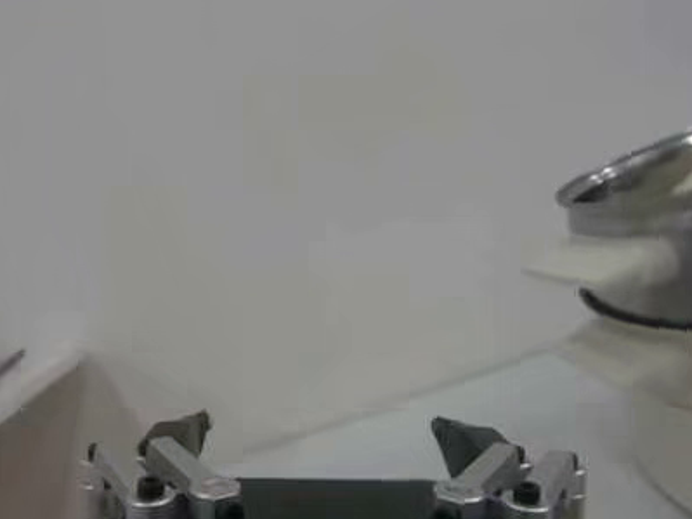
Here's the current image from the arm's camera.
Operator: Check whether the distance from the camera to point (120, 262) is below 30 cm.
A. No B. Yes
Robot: A
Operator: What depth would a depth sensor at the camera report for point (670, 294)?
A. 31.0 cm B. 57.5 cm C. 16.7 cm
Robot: A
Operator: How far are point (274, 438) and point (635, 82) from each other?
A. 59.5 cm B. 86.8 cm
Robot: A
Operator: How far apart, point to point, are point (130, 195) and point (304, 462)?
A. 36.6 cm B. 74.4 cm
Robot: A
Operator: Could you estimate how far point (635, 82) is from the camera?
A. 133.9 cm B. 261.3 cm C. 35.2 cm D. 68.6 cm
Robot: D
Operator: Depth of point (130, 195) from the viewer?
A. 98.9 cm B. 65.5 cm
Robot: B
